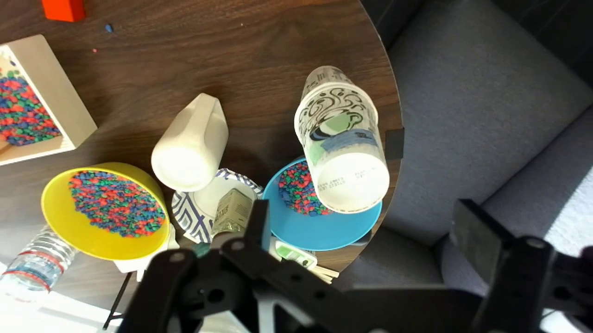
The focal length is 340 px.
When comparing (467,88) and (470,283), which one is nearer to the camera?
(467,88)

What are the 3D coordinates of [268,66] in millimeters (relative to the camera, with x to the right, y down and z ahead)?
(-40, -135, 448)

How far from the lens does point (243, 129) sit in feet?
1.629

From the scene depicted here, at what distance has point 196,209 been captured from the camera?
1.804ft

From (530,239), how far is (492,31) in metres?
1.218

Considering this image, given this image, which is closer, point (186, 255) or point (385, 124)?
point (186, 255)

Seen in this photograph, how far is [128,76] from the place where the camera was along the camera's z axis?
1.468 ft

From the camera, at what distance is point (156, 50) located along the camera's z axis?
0.431 metres

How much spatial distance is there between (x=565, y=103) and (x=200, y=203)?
1.322 meters

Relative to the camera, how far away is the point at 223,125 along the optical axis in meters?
0.476

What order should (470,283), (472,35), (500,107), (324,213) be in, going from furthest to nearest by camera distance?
(470,283) > (500,107) > (472,35) > (324,213)

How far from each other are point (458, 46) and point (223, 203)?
0.986 meters

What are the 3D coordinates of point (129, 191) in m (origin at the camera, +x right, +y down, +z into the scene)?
(-0.258, 0.035, 0.520)

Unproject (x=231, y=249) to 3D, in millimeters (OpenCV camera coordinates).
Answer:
(-22, 26, 110)

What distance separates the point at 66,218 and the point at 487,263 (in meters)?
0.568

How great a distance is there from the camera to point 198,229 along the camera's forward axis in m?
0.549

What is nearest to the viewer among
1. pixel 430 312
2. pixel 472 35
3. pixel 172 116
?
pixel 430 312

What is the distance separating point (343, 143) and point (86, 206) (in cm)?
45.3

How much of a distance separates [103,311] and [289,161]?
0.547m

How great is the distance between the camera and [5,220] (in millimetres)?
575

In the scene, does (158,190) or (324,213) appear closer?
(158,190)

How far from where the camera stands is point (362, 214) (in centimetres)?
51.7

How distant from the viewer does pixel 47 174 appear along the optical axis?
20.78 inches
